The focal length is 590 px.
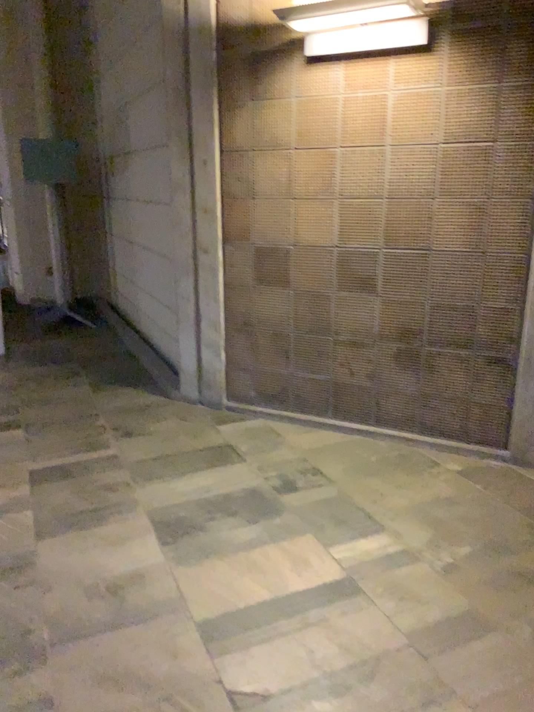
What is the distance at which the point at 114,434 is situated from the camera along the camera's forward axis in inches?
134

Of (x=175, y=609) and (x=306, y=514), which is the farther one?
(x=306, y=514)

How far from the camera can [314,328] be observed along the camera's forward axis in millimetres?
3385

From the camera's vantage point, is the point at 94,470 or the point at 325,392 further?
the point at 325,392

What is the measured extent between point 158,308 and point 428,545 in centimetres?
301

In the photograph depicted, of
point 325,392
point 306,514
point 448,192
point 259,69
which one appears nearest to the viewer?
point 306,514

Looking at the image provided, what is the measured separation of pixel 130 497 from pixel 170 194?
2.44 metres

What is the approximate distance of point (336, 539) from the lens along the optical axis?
2418mm

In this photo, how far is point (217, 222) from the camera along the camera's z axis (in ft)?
11.4

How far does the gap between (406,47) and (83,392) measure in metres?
2.86

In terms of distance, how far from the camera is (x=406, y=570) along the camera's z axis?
222 centimetres

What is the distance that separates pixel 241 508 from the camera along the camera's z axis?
2639mm

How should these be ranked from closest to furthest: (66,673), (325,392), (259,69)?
(66,673), (259,69), (325,392)

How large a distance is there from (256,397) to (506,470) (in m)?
1.49

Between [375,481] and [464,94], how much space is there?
187cm

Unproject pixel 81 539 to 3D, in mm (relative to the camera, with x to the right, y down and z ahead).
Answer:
(-757, 782, 2418)

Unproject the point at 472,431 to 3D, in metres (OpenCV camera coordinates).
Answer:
(1.09, 0.44, 3.13)

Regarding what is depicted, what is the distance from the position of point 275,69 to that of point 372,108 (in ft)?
1.89

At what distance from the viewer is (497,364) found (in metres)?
2.98

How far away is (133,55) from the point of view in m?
4.56

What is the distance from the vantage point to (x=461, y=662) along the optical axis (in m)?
1.79

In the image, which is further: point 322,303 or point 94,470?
point 322,303

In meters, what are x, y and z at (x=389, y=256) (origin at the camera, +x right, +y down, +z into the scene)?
(0.64, -0.48, 3.09)
